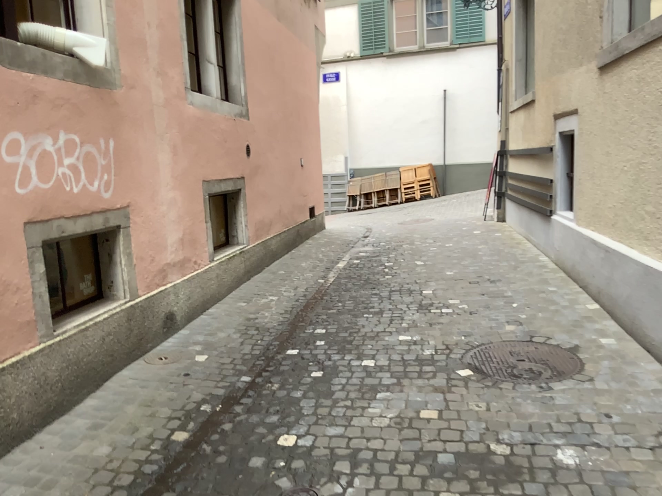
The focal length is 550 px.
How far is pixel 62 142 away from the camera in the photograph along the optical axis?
10.5 ft

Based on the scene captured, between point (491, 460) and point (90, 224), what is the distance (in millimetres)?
2647

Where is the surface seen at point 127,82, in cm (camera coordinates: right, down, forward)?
(-143, -120, 395)

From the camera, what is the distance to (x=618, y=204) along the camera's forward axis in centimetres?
397

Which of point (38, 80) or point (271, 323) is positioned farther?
point (271, 323)

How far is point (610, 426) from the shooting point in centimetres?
267

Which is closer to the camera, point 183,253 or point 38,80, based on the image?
point 38,80

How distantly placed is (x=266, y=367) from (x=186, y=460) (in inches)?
45.6

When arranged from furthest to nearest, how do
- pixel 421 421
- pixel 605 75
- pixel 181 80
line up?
1. pixel 181 80
2. pixel 605 75
3. pixel 421 421

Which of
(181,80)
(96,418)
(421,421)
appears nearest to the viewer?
(421,421)

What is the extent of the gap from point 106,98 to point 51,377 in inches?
71.6

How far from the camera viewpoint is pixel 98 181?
11.6 feet

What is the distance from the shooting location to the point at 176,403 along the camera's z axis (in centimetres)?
326

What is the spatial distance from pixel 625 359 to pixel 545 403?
32.4 inches

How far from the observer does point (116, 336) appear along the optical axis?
370cm

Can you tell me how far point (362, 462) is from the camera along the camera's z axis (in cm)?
255

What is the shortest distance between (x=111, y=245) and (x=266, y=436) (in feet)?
6.08

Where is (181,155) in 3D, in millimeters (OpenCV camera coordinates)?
(-1275, -824, 4836)

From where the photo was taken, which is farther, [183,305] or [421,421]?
[183,305]

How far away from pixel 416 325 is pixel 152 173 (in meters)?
2.39

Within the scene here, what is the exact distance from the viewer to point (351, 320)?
4637mm

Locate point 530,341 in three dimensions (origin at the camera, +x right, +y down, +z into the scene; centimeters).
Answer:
(145, 66, 387)

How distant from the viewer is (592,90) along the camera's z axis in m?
4.85
